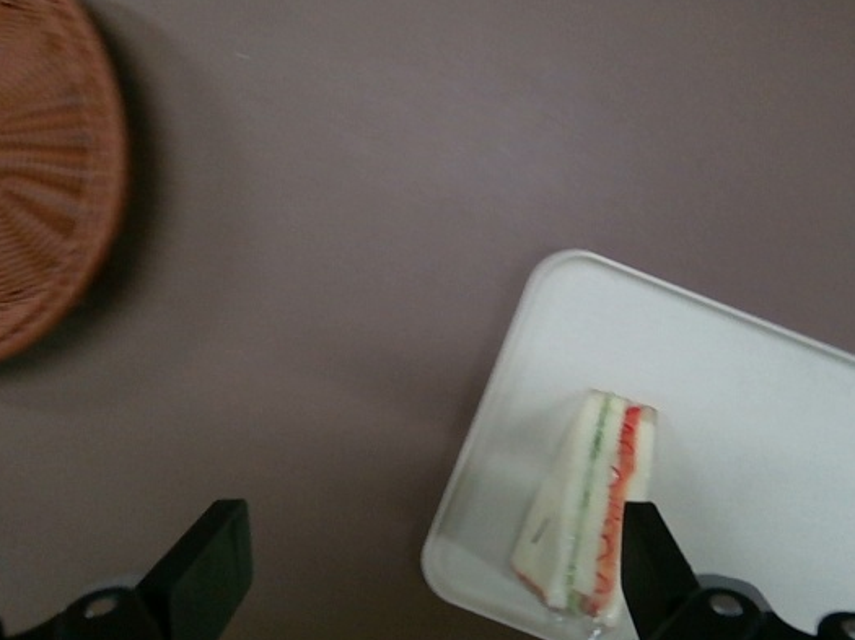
Query: Give a pixel on any tray, and its distance along the optical axis in centimetres.
Result: <810, 429>, 42.8 centimeters
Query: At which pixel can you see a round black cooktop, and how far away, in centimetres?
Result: I can't see the round black cooktop here.
Query: can u tell if the basket @ <30, 150> is left or right of gripper
Tell me briefly.
Result: Left.
Query: camera to the sandwich distance pls
Tell me briefly.
Result: Around 37.9 centimeters.
